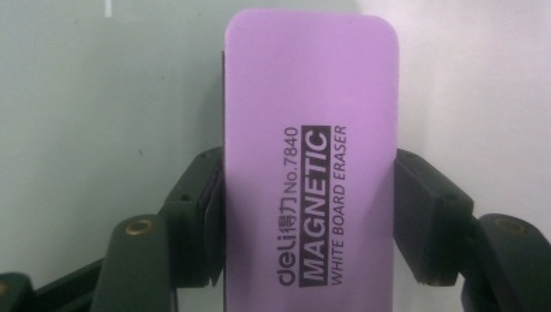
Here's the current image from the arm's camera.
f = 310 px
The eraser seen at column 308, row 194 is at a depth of 78mm.
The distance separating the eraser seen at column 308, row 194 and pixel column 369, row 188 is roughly 16mm.
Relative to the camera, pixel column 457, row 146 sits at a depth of 167mm.
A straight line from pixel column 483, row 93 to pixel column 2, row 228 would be 324mm long.
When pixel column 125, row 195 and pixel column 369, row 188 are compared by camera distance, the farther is pixel column 125, row 195.
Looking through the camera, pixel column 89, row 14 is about 267mm away.
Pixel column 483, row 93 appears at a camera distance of 172mm.
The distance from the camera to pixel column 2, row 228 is 214mm.
